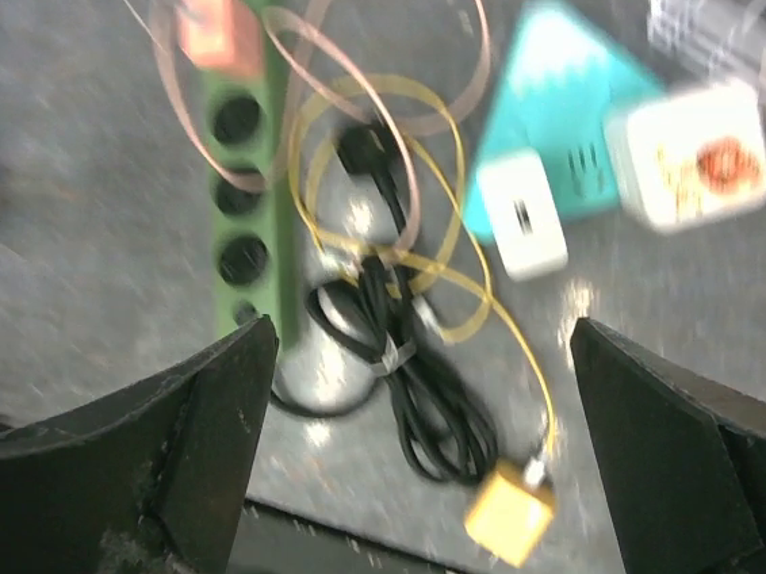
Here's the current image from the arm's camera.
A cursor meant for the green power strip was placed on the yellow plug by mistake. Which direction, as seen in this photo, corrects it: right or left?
left
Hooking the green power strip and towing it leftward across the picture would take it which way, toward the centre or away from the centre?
away from the centre
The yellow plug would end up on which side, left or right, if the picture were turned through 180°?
left
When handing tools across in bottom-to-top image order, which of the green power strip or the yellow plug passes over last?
the green power strip
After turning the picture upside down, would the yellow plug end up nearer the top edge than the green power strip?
yes
